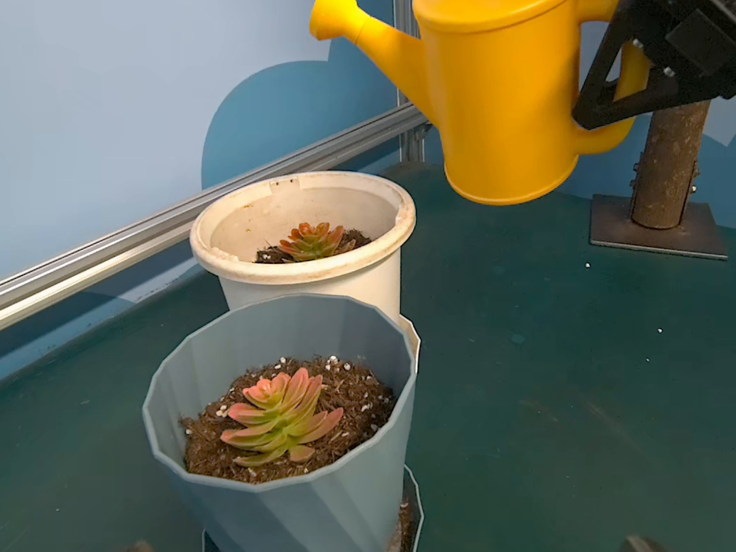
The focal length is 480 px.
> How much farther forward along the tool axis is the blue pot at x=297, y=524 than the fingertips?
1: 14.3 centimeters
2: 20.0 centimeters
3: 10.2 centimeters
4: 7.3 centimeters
4
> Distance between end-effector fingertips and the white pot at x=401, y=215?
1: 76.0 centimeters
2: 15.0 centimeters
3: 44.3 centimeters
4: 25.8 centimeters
4
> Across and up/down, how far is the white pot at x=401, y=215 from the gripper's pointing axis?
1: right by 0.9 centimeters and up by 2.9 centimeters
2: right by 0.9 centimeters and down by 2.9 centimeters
2
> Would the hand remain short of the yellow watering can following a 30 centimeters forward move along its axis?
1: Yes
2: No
2
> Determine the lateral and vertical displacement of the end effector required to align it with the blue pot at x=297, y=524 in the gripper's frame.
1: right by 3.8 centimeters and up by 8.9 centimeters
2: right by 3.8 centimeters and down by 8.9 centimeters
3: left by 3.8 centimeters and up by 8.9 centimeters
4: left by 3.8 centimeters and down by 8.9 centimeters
4
